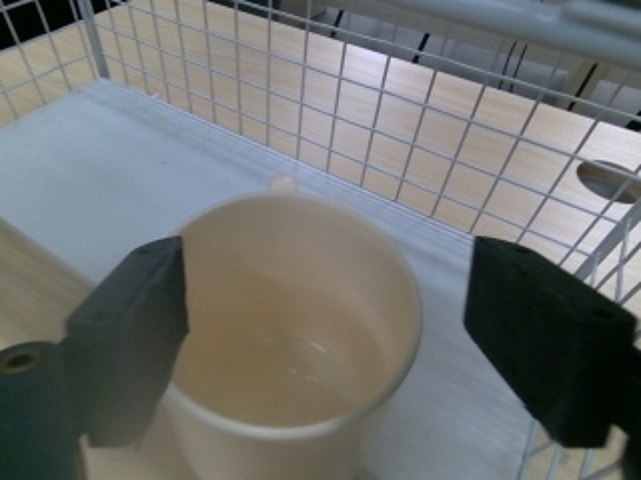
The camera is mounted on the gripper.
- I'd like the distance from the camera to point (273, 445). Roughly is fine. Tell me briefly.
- The distance from the camera to point (273, 445) is 102mm.
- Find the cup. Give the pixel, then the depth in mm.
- (295, 331), 199mm
